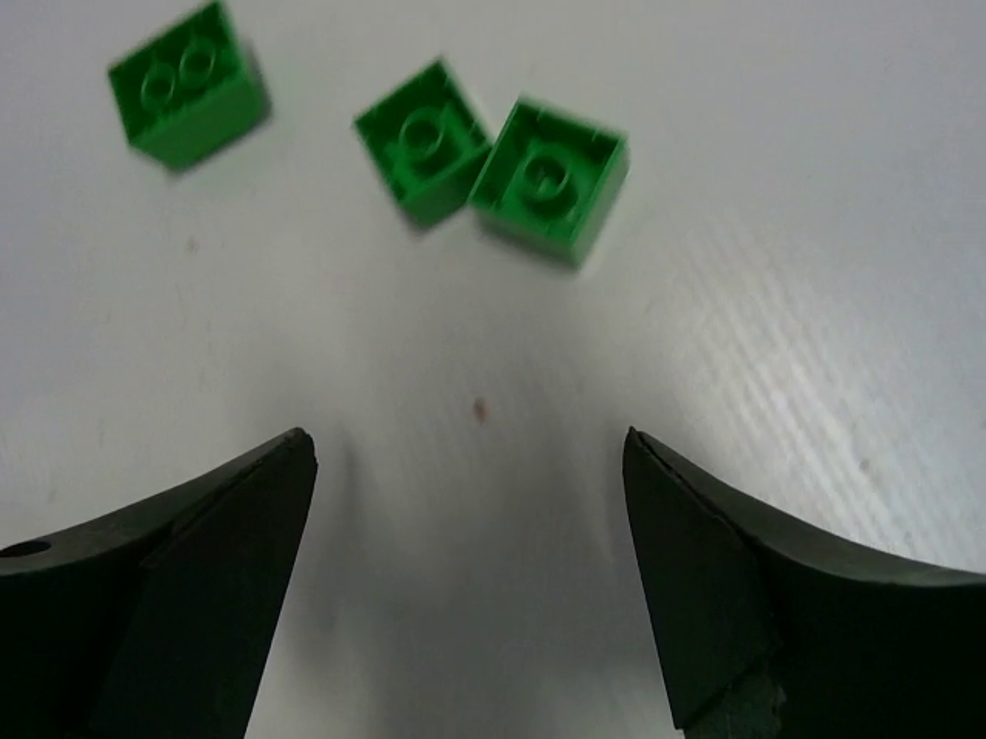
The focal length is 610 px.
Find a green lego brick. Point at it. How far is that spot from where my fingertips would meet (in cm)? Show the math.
Where the fingertips would meet: pixel (467, 445), depth ≈ 14.9 cm
Green lego brick: pixel (422, 134), depth ≈ 17.1 cm
Ahead = object depth − fingertip depth = 17.1 − 14.9 = 2.2 cm
Right of the fingertips ≈ -1.4 cm
Down from the fingertips ≈ -8.6 cm
Distance = √(ahead² + right² + down²) = √(2.2² + (-1.4)² + (-8.6)²) = 9.0 cm
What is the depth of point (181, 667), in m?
0.09
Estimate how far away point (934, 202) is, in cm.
15.1
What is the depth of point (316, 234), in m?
0.20
